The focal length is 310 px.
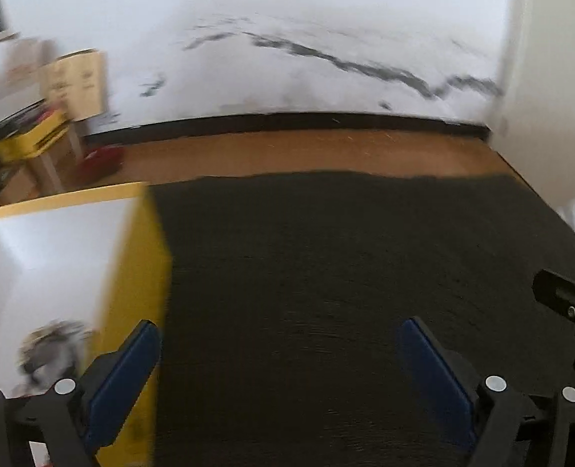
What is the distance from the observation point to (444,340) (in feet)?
0.864

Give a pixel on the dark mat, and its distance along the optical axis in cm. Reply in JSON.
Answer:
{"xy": [326, 286], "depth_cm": 31.3}

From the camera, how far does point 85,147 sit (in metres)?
1.302

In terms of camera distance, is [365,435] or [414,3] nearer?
[365,435]

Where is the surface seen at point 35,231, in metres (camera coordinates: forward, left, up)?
(0.272, 0.295, 0.003)

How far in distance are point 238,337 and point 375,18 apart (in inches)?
60.42

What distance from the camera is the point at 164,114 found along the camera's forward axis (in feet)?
4.663

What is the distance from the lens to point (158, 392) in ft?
0.733

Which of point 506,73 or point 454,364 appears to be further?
point 506,73

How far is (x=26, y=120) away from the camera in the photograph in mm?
844

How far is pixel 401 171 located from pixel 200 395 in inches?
51.40

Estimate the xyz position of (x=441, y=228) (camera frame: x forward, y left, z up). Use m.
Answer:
(0.381, -0.209, 0.007)

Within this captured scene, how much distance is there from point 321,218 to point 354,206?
0.179ft

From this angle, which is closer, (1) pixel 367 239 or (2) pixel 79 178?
(1) pixel 367 239

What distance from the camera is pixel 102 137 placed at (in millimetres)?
1428

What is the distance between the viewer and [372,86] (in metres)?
1.429

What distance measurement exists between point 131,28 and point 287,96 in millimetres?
867

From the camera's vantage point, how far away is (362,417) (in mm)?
214
